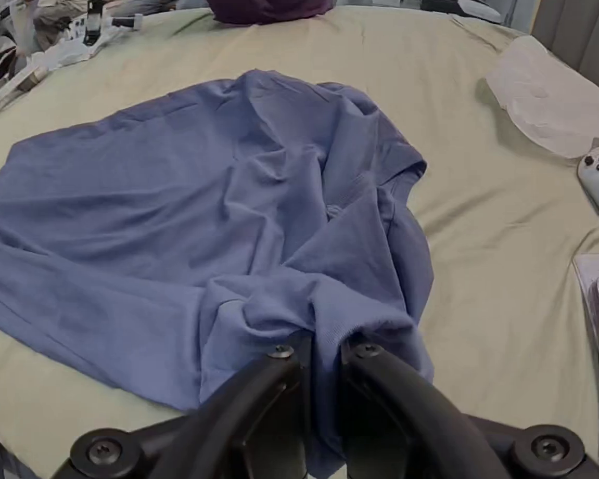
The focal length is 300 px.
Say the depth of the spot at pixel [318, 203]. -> 9.2in.
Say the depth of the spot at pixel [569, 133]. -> 10.5in.
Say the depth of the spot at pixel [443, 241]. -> 9.0in.
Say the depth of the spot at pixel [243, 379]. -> 3.0in.
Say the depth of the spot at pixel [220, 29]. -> 22.5in.
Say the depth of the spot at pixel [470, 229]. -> 9.2in.
